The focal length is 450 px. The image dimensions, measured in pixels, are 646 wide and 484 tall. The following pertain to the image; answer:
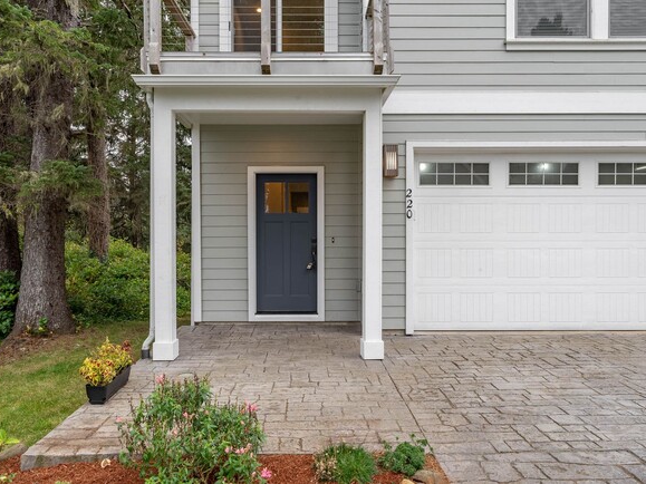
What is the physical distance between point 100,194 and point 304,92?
9.12 feet

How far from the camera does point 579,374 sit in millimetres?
4135

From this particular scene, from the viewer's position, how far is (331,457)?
7.92 feet

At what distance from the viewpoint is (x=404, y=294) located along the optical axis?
18.3 ft

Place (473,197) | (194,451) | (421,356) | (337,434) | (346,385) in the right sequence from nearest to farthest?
(194,451)
(337,434)
(346,385)
(421,356)
(473,197)

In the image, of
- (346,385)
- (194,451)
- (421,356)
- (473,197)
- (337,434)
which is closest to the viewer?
(194,451)

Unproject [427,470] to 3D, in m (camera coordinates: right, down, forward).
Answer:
(0.57, 1.24, 2.44)

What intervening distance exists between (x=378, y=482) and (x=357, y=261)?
13.0 ft

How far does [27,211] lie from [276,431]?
4.60 metres

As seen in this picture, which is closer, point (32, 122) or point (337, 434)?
point (337, 434)

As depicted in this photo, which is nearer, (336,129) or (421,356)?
(421,356)

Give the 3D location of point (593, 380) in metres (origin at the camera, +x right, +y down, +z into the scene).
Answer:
(2.34, 1.21, 3.95)

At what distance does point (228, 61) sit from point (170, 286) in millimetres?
2305

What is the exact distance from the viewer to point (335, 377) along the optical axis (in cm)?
398

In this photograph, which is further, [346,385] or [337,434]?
[346,385]

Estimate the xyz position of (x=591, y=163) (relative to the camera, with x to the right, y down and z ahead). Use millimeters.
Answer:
(3397, -994, 5739)

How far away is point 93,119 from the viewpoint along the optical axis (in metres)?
5.74

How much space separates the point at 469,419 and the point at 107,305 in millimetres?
6101

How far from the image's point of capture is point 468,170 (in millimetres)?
5733

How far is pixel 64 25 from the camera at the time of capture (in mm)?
5757

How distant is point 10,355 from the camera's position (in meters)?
5.15

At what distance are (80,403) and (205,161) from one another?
3.51 m

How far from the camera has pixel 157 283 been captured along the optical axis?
4.45 metres
